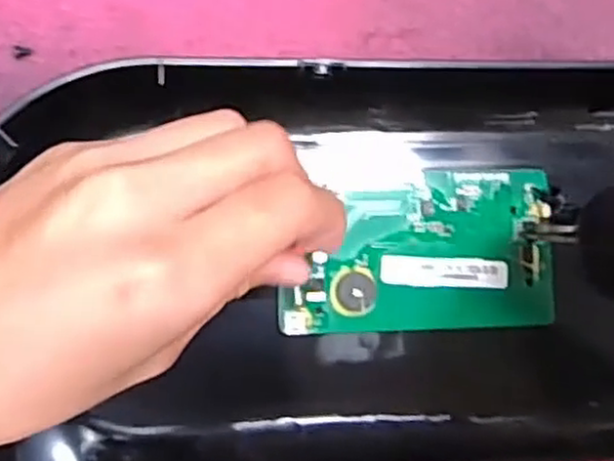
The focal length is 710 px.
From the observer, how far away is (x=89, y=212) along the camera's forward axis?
0.166 metres

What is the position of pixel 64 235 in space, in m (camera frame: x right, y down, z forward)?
(-0.058, 0.001, 0.167)

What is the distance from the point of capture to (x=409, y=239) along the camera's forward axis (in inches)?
10.86

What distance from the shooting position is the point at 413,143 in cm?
28.0

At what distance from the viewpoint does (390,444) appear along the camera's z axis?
10.79 inches

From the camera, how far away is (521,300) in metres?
0.284

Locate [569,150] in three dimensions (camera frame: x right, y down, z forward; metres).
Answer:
(0.100, -0.031, 0.277)

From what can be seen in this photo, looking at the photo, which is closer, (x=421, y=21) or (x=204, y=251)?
(x=204, y=251)

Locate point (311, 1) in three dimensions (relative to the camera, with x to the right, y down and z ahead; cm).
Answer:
(0.2, -9.2, 28.0)

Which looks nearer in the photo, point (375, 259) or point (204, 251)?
point (204, 251)

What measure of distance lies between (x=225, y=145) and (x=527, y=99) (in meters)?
0.157

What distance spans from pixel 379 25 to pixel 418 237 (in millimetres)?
87

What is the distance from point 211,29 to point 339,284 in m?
0.110

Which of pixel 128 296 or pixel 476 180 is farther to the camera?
pixel 476 180

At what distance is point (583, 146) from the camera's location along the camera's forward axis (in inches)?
10.88

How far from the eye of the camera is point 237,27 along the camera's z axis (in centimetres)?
27.4

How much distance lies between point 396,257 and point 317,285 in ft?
0.106

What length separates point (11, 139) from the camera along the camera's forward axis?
0.217 meters

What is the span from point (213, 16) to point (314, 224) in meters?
0.122

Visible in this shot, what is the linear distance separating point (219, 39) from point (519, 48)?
0.125 metres

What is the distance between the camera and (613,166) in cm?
27.2
